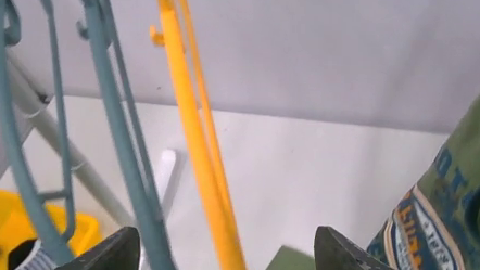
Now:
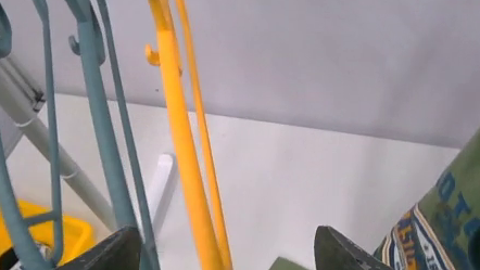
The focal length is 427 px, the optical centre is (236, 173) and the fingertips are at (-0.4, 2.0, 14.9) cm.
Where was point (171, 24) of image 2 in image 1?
[173, 6]
